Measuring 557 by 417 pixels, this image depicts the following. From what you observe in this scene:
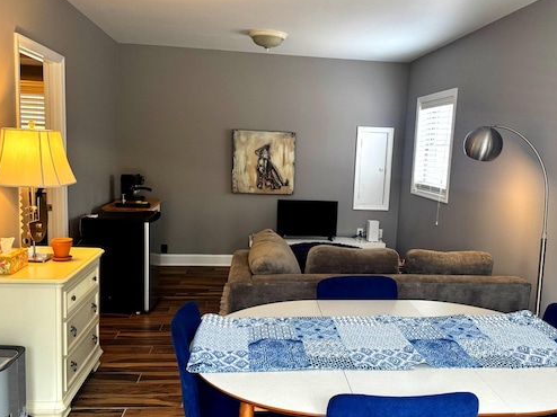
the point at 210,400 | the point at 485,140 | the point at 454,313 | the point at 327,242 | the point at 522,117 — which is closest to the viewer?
the point at 210,400

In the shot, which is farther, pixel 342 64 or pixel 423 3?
pixel 342 64

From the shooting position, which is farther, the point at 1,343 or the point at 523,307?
the point at 523,307

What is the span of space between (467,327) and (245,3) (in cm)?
299

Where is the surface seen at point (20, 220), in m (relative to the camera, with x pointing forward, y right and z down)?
(3.38, -1.61, 0.08)

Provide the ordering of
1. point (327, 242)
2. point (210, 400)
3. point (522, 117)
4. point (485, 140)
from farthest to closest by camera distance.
point (327, 242)
point (522, 117)
point (485, 140)
point (210, 400)

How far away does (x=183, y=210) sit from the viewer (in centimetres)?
640

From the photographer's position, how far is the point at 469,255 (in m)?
3.43

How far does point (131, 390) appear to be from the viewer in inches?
125

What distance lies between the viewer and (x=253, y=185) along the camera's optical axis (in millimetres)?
6352

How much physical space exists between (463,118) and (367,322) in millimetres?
3117

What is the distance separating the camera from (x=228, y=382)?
5.44ft

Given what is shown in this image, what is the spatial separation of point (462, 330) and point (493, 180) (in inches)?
90.6

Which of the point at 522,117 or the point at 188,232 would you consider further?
the point at 188,232

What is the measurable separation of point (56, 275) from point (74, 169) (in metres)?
2.04

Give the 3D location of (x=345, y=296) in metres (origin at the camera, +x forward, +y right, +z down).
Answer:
(2.71, 0.35, 0.46)

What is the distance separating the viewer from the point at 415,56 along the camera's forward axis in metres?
5.92

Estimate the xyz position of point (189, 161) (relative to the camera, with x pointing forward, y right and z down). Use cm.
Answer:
(633, -105, -56)

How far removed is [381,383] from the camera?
5.41ft

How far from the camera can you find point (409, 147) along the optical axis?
6.19 meters

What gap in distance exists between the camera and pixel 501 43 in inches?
159

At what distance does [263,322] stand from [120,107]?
4681mm

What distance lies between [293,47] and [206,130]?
1.42 m
